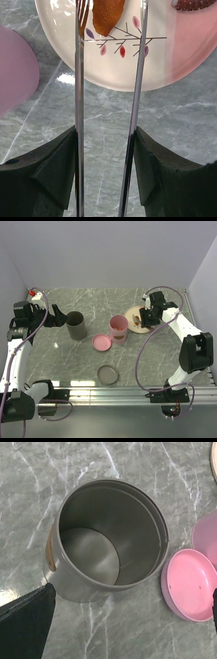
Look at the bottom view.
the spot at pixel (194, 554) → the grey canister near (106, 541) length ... 5.6 inches.
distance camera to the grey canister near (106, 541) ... 16.1 inches.
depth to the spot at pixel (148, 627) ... 15.7 inches.
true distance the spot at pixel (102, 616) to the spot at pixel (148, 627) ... 2.8 inches.
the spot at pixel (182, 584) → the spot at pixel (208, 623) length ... 3.1 inches.
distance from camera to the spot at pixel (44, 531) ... 15.4 inches.
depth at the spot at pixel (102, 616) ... 15.1 inches.
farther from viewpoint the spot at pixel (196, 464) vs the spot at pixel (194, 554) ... The spot at pixel (196, 464).
